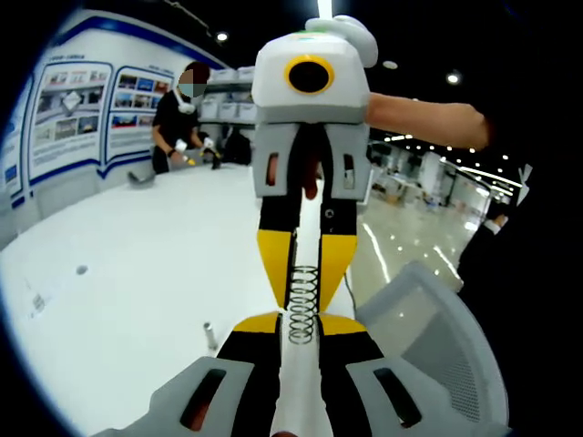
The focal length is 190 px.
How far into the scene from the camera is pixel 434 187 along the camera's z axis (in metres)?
4.74

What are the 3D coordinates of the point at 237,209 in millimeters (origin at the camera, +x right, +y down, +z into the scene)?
(-222, -51, 726)

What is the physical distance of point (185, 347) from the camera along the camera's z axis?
0.21 meters

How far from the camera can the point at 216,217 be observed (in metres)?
0.63

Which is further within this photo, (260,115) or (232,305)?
(232,305)

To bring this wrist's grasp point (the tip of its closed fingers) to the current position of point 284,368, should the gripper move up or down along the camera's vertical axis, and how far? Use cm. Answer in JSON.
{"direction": "down", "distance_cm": 14.9}

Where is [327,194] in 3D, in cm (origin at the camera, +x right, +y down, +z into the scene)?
(2.1, -1.8, 11.9)

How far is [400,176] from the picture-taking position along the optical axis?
17.375ft

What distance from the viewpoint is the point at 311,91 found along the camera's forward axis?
0.09 meters

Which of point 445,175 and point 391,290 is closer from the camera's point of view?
point 391,290

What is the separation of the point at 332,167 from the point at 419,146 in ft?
21.01

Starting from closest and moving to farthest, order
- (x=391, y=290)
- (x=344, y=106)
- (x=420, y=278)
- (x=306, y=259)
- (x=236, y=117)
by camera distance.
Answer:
(x=344, y=106), (x=420, y=278), (x=391, y=290), (x=306, y=259), (x=236, y=117)

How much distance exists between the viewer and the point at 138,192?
0.71 metres

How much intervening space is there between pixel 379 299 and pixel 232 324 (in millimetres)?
268

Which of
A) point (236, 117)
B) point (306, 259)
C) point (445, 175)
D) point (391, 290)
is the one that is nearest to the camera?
point (391, 290)

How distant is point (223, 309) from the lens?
297 millimetres

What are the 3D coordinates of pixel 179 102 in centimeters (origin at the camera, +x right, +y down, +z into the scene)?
(-84.5, -89.0, 103.5)

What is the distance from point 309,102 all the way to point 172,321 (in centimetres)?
34.4

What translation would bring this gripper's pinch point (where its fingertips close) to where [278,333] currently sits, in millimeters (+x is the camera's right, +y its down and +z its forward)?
(-11, -6, -34)

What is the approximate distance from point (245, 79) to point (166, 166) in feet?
5.10

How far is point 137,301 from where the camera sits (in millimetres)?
242

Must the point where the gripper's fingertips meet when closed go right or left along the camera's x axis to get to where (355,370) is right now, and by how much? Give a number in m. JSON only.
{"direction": "right", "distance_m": 0.017}

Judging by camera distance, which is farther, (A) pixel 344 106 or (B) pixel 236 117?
(B) pixel 236 117

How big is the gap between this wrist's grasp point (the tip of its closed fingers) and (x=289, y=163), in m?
0.10

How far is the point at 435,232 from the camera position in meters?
3.63

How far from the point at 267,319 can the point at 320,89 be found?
132 millimetres

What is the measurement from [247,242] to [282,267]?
433 mm
